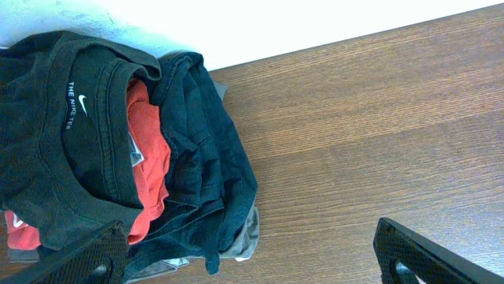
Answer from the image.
(1) Homework: in the wrist camera image, how far above or below the gripper axis is the small white logo at x=81, y=97?
Solution: Target offset 10 millimetres up.
(2) Estimate the distance between the fingertips and the dark cloth at x=210, y=180.
Solution: That's about 198 millimetres.
(3) How much more forward travel do the fingers need to be level with the small white logo at x=81, y=97?
Solution: 146 millimetres along the approach axis.
(4) State the lateral offset of the small white logo at x=81, y=97 with respect to the gripper tips.
Solution: Something like 150 millimetres to the left.
